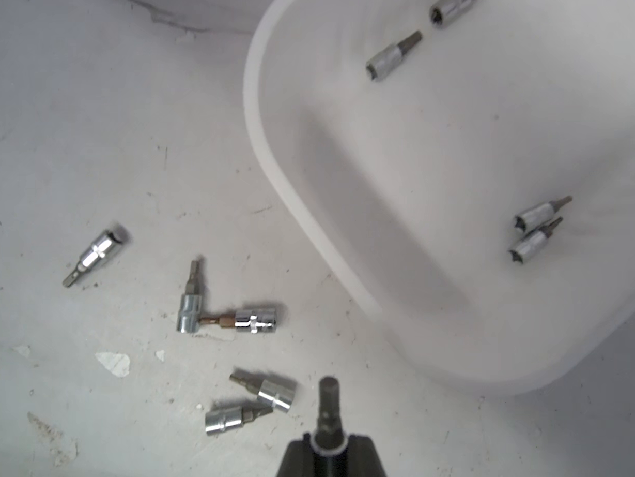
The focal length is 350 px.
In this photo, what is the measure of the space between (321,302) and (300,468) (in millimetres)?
110

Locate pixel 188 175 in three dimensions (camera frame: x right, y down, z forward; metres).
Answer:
(-0.068, -0.031, 0.189)

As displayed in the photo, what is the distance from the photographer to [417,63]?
195mm

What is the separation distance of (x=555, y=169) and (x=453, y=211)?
2.47 inches

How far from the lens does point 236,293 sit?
185 millimetres

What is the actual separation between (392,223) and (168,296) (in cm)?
12.5

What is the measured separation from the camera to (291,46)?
145mm

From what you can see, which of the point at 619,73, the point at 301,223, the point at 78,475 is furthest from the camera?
the point at 619,73

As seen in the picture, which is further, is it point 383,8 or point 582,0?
point 582,0

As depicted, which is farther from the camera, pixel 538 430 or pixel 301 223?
pixel 538 430

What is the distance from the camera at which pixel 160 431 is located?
17.8 cm

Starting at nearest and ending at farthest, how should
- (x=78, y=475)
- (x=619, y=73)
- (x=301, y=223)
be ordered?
(x=301, y=223) → (x=78, y=475) → (x=619, y=73)

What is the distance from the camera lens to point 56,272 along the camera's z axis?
18.3 centimetres

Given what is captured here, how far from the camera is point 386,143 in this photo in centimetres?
19.1

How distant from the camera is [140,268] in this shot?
185mm

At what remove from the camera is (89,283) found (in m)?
0.183

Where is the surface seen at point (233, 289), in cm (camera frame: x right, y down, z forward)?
(-4.5, 2.6, 18.5)

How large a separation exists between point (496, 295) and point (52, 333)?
234mm

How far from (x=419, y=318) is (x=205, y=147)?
14.3 cm

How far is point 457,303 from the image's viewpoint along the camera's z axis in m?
0.186

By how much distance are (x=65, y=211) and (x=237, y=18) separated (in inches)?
5.21

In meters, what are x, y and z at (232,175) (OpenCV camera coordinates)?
(-0.045, -0.031, 0.190)

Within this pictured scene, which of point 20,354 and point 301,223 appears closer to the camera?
point 301,223
